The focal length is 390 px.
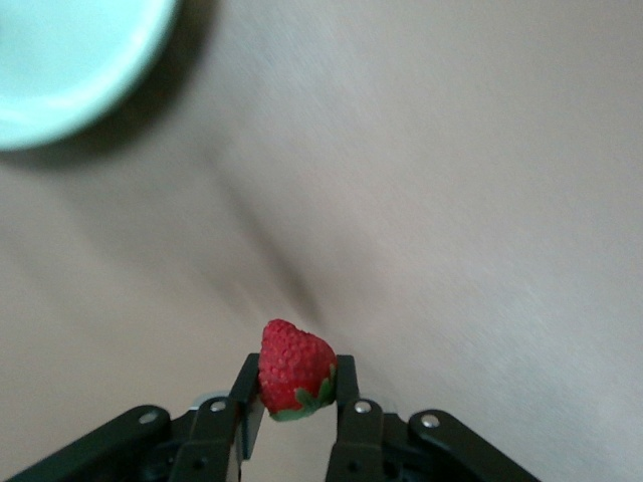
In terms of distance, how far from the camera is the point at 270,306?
206 mm

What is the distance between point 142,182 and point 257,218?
66mm

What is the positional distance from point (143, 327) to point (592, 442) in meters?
0.242

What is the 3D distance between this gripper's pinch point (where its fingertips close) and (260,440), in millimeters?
73

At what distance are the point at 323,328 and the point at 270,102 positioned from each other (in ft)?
0.388

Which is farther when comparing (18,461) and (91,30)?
(18,461)

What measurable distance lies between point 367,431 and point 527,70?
0.171 meters

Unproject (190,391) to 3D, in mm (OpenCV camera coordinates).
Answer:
(-75, 82, 217)

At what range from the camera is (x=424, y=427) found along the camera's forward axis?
107 millimetres

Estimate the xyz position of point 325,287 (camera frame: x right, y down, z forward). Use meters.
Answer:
(0.000, 0.022, 0.201)

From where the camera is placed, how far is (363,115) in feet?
0.623

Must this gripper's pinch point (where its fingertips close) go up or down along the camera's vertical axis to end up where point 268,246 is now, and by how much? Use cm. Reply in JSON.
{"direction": "up", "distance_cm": 6.2}

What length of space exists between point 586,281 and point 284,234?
0.148 meters

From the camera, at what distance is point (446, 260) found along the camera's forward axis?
0.630ft

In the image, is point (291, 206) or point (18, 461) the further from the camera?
point (18, 461)

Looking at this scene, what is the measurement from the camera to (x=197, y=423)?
0.109m

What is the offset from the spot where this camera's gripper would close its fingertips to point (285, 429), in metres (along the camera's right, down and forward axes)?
(-0.011, 0.039, 0.049)

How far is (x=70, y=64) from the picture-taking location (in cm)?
20.0

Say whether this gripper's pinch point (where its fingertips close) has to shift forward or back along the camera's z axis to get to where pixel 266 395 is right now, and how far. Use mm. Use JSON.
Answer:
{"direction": "back", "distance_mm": 29}

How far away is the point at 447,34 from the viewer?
181mm

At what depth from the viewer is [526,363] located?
193 mm

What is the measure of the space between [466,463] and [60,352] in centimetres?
23.0

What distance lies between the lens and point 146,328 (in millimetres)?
216

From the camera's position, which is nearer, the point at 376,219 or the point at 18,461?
the point at 376,219

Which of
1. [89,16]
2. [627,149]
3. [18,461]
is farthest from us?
[18,461]

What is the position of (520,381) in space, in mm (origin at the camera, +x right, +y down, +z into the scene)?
(98, 68, 194)

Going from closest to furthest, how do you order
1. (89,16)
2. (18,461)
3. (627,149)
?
(627,149)
(89,16)
(18,461)
